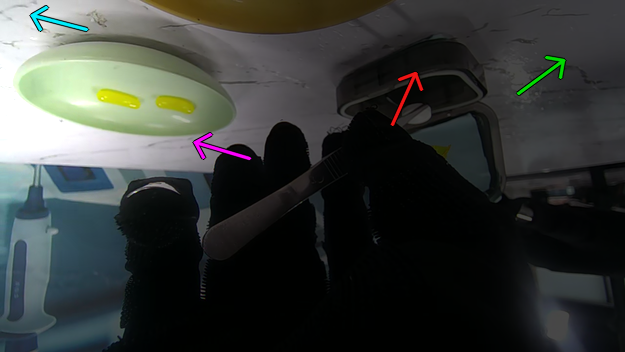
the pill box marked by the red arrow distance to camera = 13.0 cm.
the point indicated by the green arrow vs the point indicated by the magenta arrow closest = The point indicated by the green arrow.
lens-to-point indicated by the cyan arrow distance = 10.0 cm.
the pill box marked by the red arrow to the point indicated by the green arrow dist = 9.7 cm.
